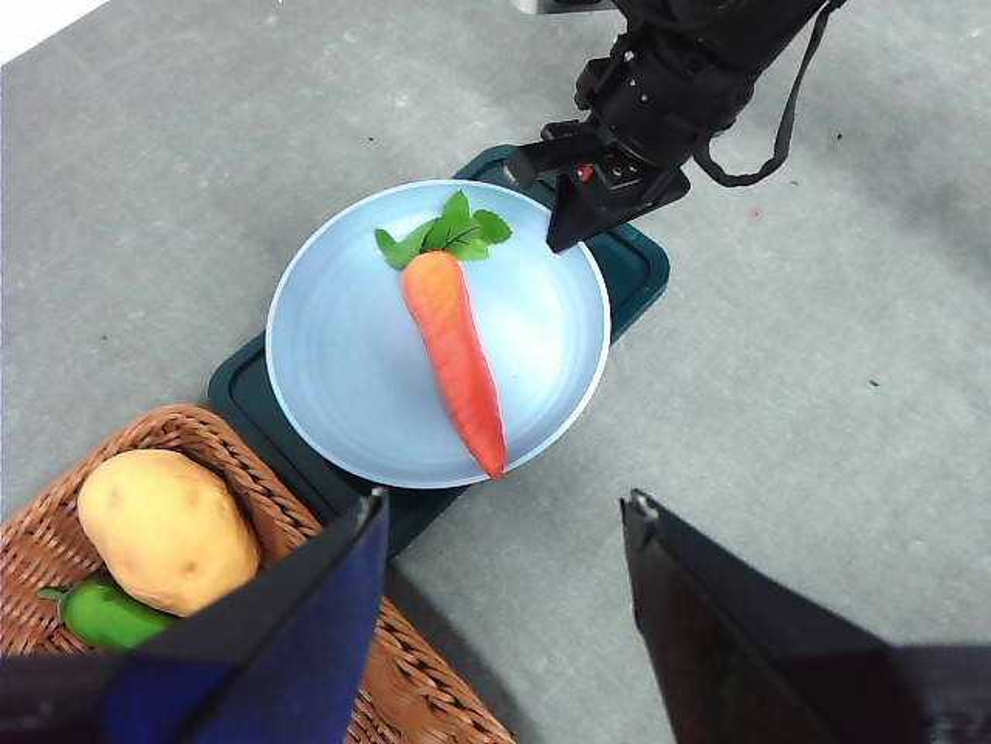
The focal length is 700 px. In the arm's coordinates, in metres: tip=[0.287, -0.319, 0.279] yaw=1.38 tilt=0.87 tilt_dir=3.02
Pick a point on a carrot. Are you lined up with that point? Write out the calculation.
Carrot: at (456, 351)
Going straight down, the gripper lands at: (554, 687)
Error right in the picture ≈ -0.047 m
Error up in the picture ≈ 0.168 m
Picture right, in the arm's axes = (cos(yaw), sin(yaw)) = (cos(1.38), sin(1.38)) = (0.190, 0.982)
Picture up, in the arm's axes = (-sin(yaw), cos(yaw)) = (-0.982, 0.190)
Move = error right × picture right + error up × picture up = -0.047 × (0.190, 0.982) + 0.168 × (-0.982, 0.190) = (-0.174, -0.014) m
Target = tip + move = (0.287, -0.319) + (-0.174, -0.014) = (0.113, -0.333) m
Length of the move = √((-0.174)² + (-0.014)²) = 0.175 m
Lined up (within 0.02 m)? 0.175 ≥ 0.02, so no
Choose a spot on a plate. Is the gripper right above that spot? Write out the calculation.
Plate: at (350, 357)
Going straight down, the gripper lands at: (554, 687)
Error right in the picture ≈ -0.116 m
Error up in the picture ≈ 0.182 m
Picture right, in the arm's axes = (cos(yaw), sin(yaw)) = (cos(1.38), sin(1.38)) = (0.190, 0.982)
Picture up, in the arm's axes = (-sin(yaw), cos(yaw)) = (-0.982, 0.190)
Move = error right × picture right + error up × picture up = -0.116 × (0.190, 0.982) + 0.182 × (-0.982, 0.190) = (-0.201, -0.079) m
Target = tip + move = (0.287, -0.319) + (-0.201, -0.079) = (0.086, -0.398) m
Length of the move = √((-0.201)² + (-0.079)²) = 0.216 m
Lined up (within 0.02 m)? 0.216 ≥ 0.02, so no
